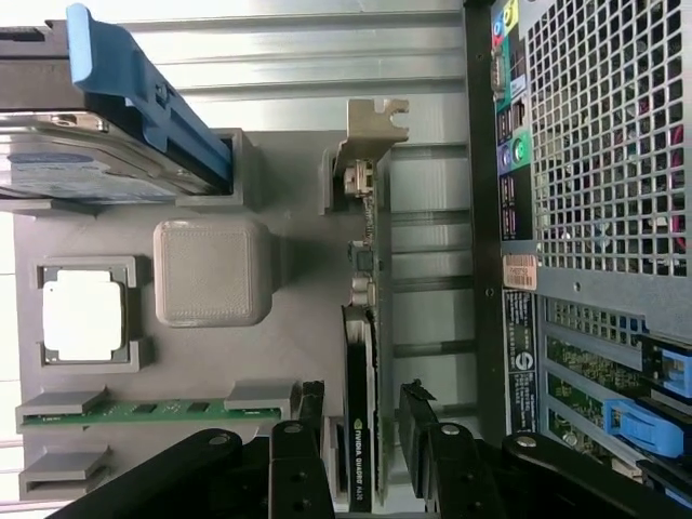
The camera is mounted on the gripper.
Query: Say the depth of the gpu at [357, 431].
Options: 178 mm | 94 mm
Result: 178 mm
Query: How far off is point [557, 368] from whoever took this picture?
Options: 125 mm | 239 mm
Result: 239 mm
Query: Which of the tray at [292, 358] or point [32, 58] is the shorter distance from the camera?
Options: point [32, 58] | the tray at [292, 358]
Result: point [32, 58]
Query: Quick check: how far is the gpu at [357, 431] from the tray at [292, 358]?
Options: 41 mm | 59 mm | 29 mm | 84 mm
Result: 84 mm
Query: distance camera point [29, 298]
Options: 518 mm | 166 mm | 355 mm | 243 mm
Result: 243 mm
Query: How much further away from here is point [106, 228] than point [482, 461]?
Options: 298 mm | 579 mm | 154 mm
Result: 154 mm
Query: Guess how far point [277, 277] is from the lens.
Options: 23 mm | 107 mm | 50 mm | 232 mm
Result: 232 mm
